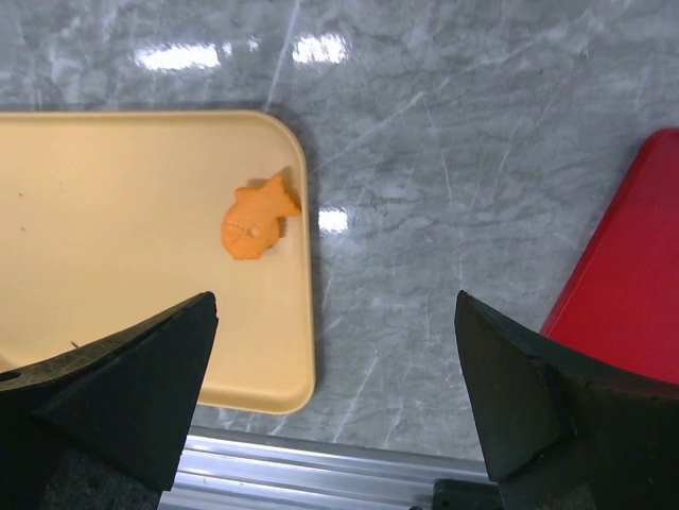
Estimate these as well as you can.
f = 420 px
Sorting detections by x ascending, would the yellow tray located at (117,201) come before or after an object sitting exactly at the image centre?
before
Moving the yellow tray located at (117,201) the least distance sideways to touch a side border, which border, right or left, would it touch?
left
